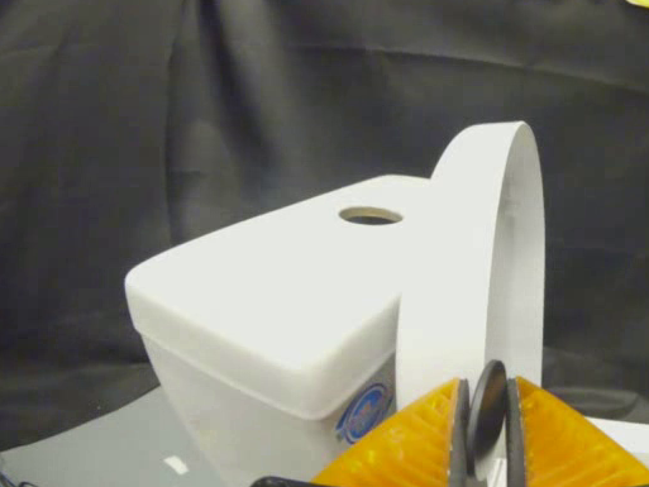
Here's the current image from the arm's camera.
Operator: Quick check: how far is the spot at pixel x=504, y=72 from the spot at pixel x=382, y=160 (cm)? Just the number.
Robot: 34.9
Operator: How far is the spot at pixel x=382, y=160 from me, looking through this camera (cm)? Just the number.
Robot: 90.8
Operator: Which is closer to the camera if you compare the spot at pixel x=209, y=33 and the spot at pixel x=507, y=49?
Robot: spot at pixel x=507, y=49
Operator: The spot at pixel x=338, y=25: less than 60 centimetres from camera? Reply YES or NO.
Robot: NO
Operator: Let me check the distance from the spot at pixel x=173, y=326 to the spot at pixel x=209, y=33. (Unit: cm) Just the number.
Robot: 110.4
